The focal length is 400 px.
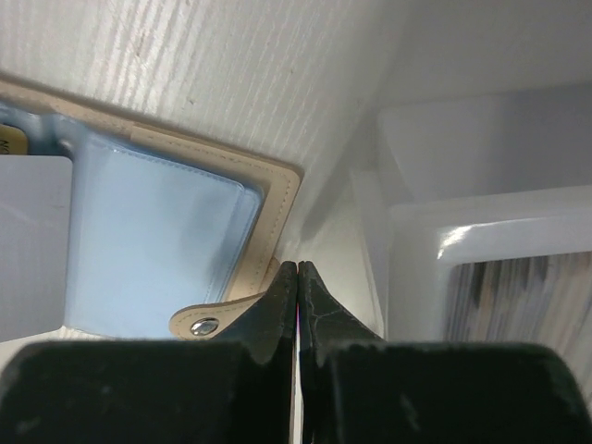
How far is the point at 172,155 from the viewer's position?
13.7 cm

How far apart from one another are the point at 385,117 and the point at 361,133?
1.0cm

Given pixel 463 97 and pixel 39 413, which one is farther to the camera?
pixel 463 97

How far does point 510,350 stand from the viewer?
3.3 centimetres

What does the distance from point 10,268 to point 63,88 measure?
0.231 feet

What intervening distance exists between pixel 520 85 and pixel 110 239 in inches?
6.10

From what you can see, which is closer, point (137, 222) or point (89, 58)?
point (89, 58)

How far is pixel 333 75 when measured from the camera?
0.122 m

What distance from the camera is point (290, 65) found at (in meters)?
0.121

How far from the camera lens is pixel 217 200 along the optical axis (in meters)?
0.147

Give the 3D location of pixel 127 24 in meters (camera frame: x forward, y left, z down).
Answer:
(0.115, 0.048, -0.057)

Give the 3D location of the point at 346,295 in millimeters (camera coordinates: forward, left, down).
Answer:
(175, -22, 32)

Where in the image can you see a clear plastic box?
(522, 222)

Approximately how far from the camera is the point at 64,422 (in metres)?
0.030

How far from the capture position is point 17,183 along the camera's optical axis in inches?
5.17

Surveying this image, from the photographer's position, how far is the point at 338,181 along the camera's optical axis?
0.143 meters

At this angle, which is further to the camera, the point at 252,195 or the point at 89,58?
the point at 252,195
